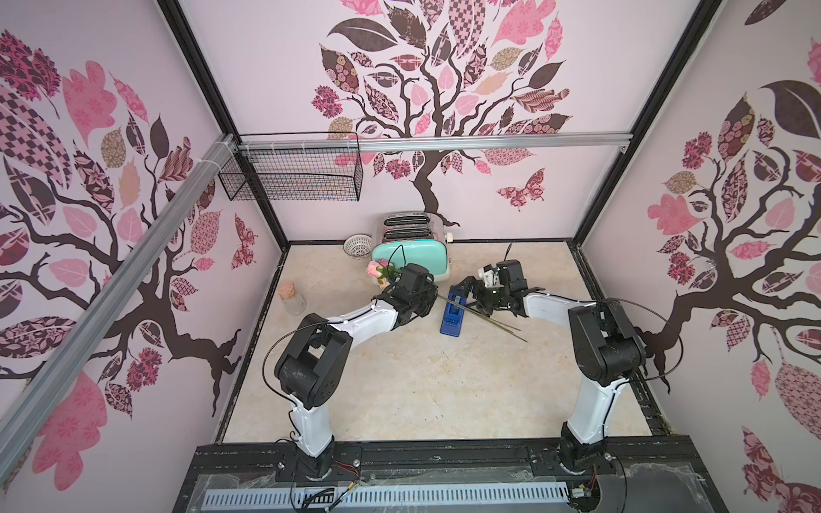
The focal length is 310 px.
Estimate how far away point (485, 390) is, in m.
0.87
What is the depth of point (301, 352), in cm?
52.5
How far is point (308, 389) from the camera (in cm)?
48.5
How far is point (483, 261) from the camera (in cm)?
117.0
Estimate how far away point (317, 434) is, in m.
0.61
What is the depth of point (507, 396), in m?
0.86
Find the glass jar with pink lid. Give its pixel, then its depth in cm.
(294, 302), 98.5 cm
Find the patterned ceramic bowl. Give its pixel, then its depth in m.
(357, 245), 1.192 m
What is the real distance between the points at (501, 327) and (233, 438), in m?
0.76
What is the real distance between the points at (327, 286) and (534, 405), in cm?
75.5
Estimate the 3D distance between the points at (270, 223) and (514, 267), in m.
0.89
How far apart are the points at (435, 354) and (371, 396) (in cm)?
22.0
